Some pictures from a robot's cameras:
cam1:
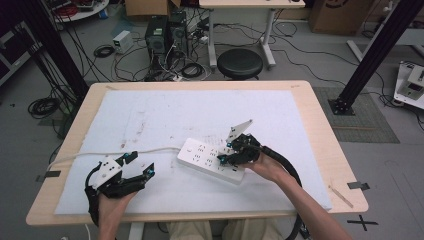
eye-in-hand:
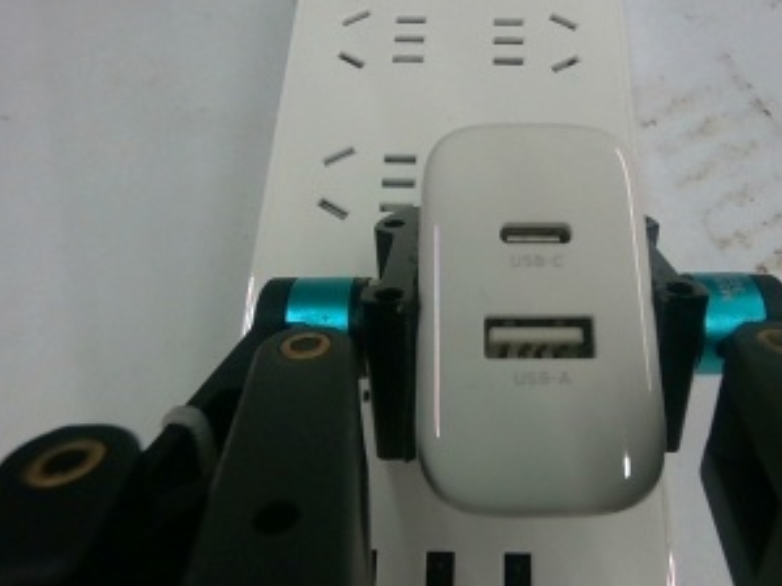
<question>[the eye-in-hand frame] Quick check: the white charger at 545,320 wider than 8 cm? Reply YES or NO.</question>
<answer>NO.</answer>
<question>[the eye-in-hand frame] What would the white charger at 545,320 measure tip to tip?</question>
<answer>5.8 cm.</answer>
